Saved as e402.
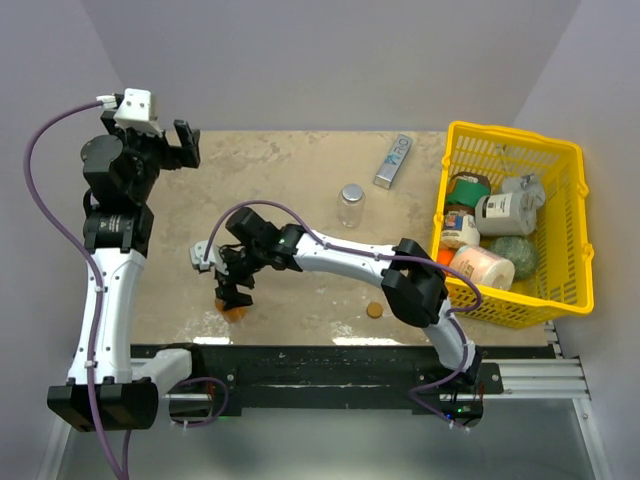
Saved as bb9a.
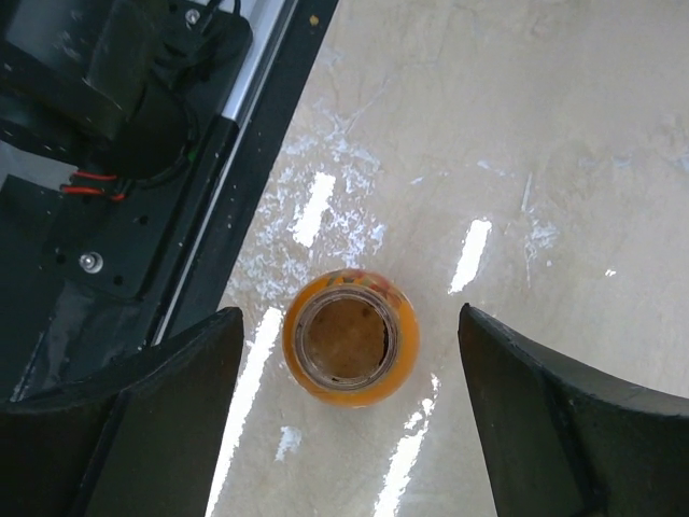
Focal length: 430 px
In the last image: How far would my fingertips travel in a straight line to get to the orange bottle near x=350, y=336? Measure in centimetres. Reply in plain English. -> Close to 1.2 cm.
